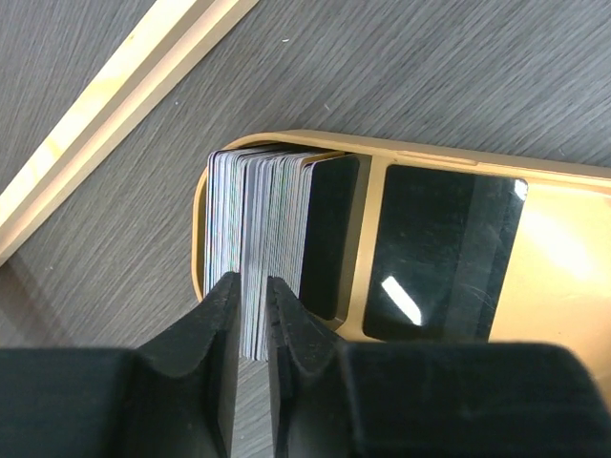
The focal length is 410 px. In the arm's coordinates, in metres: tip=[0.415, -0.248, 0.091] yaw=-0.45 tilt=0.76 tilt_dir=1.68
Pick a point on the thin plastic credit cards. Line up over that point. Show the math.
Thin plastic credit cards: at (263, 219)
Going straight down, the gripper lands at: (262, 273)
Gap right in the picture ≈ 0.001 m
Gap up in the picture ≈ 0.021 m
Picture right, in the arm's axes = (cos(yaw), sin(yaw)) = (cos(-0.45), sin(-0.45)) = (0.900, -0.435)
Picture up, in the arm's axes = (-sin(yaw), cos(yaw)) = (0.435, 0.900)
Move = gap right · picture right + gap up · picture up = 0.001 · (0.900, -0.435) + 0.021 · (0.435, 0.900) = (0.010, 0.018) m
Goal = tip + move = (0.415, -0.248) + (0.010, 0.018) = (0.425, -0.230) m
Distance to move = √(0.010² + 0.018²) = 0.021 m
Already lined up (within 0.02 m)? 0.021 ≥ 0.02, so no
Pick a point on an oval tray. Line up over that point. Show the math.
Oval tray: at (579, 238)
Going straight down, the gripper lands at: (262, 273)
Gap right in the picture ≈ 0.108 m
Gap up in the picture ≈ 0.012 m
Picture right, in the arm's axes = (cos(yaw), sin(yaw)) = (cos(-0.45), sin(-0.45)) = (0.900, -0.435)
Picture up, in the arm's axes = (-sin(yaw), cos(yaw)) = (0.435, 0.900)
Move = gap right · picture right + gap up · picture up = 0.108 · (0.900, -0.435) + 0.012 · (0.435, 0.900) = (0.102, -0.036) m
Goal = tip + move = (0.415, -0.248) + (0.102, -0.036) = (0.517, -0.284) m
Distance to move = √(0.102² + (-0.036)²) = 0.108 m
Already lined up (within 0.02 m)? 0.108 ≥ 0.02, so no
